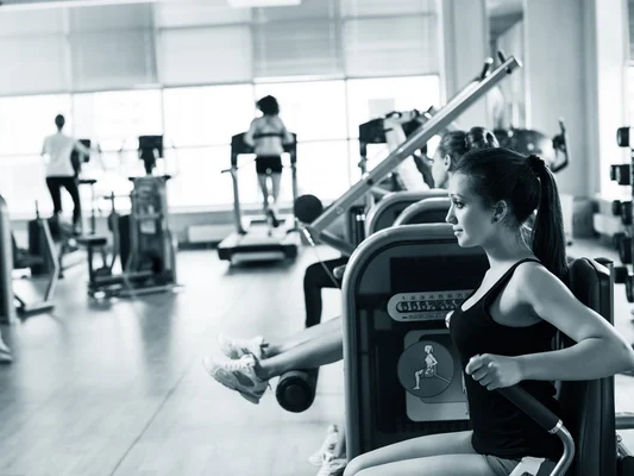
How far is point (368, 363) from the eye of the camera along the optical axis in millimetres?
2648

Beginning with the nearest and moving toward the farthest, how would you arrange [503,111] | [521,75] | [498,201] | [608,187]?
[498,201] < [503,111] < [608,187] < [521,75]

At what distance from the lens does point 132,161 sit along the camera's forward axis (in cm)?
1272

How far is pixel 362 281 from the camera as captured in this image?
2.61 metres

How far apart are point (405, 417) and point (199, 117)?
10.1m

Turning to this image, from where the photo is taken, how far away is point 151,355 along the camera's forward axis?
5388 mm

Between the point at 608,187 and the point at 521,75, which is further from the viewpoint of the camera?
the point at 521,75

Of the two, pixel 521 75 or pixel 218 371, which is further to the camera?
pixel 521 75

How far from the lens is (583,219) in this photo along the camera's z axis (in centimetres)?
1057

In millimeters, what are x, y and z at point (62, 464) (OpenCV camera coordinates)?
(-890, 792, 3451)

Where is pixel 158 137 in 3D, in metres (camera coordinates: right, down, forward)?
(-1.36, -0.87, 8.52)

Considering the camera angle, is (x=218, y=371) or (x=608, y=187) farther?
(x=608, y=187)

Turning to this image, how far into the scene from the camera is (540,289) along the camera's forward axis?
1.66 metres

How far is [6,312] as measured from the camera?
21.5 feet

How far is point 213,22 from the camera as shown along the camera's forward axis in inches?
481

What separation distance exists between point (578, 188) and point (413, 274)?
8.68 m

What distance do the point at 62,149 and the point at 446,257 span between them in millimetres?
8252

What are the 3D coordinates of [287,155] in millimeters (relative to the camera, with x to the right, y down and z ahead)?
(-372, -1033, 12364)

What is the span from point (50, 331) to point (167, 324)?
739mm

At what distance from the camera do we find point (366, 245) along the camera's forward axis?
8.53 feet

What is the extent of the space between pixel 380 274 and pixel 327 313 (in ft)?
13.1

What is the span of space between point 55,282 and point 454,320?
615cm

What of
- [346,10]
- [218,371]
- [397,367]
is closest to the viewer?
[397,367]
